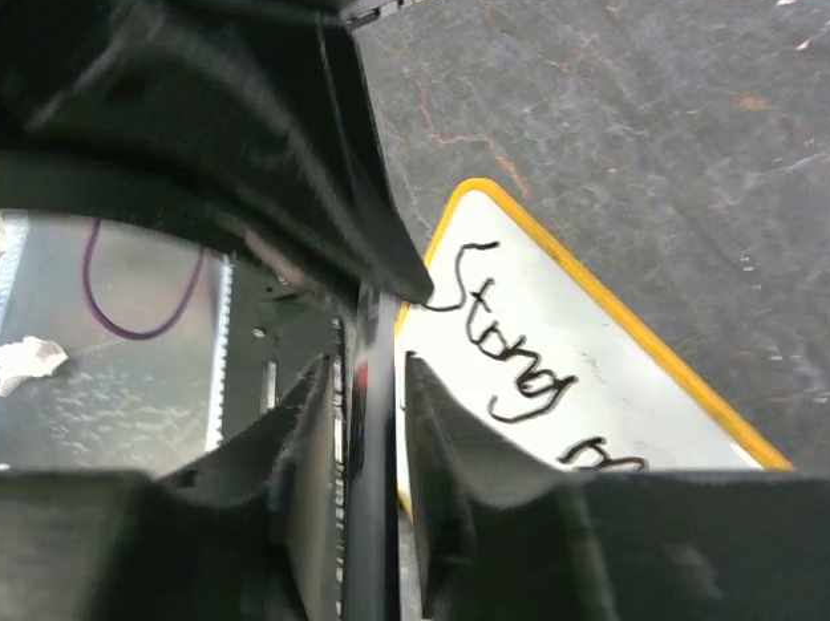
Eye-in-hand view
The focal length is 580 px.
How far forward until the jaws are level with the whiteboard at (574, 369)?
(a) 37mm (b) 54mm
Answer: (b) 54mm
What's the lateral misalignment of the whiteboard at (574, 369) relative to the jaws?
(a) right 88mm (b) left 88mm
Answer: (a) right 88mm
